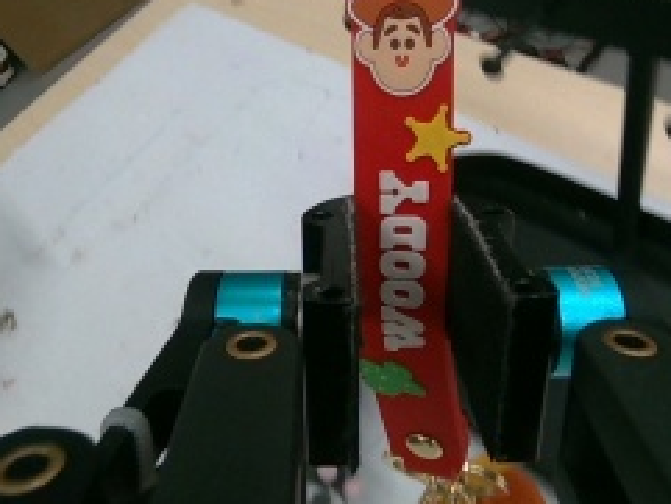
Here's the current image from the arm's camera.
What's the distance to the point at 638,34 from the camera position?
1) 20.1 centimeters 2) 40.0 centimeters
1
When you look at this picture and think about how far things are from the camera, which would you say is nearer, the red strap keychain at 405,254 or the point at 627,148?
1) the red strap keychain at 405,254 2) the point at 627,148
1
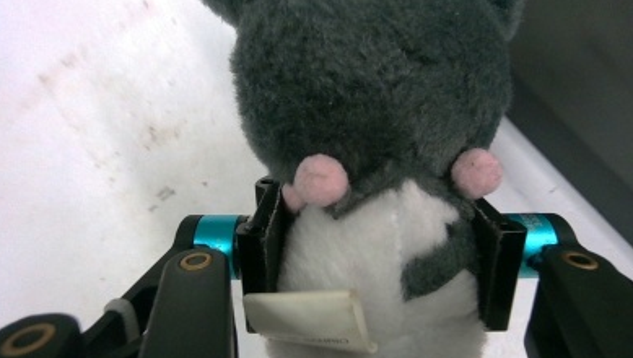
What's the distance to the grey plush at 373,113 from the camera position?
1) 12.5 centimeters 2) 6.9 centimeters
2
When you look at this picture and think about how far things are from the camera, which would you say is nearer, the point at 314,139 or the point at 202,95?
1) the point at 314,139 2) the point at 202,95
1
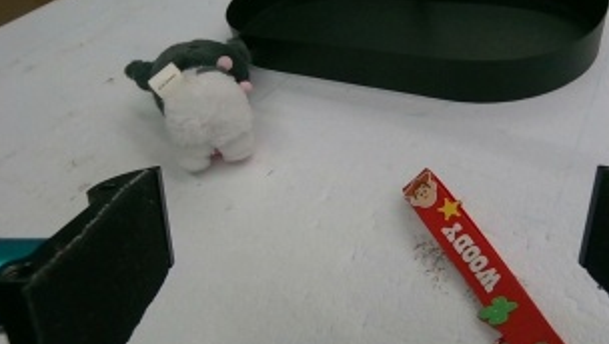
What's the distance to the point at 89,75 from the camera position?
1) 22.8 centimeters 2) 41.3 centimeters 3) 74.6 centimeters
2
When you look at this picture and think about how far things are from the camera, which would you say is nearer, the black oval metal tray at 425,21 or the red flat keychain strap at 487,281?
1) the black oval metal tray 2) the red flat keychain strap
2
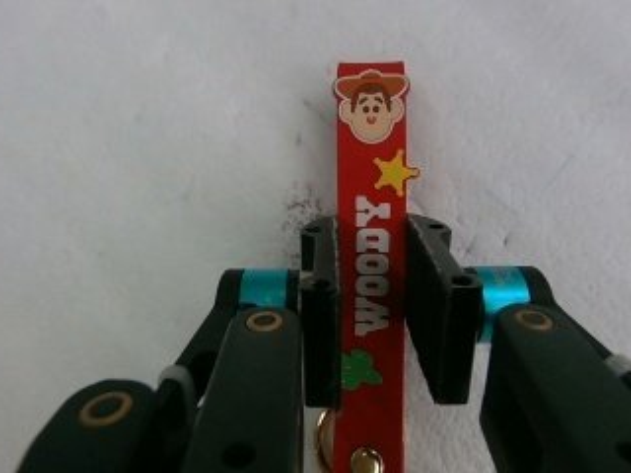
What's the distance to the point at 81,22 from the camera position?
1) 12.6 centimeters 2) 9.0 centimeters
1
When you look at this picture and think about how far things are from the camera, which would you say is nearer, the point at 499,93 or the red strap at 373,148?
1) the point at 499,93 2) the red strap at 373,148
2
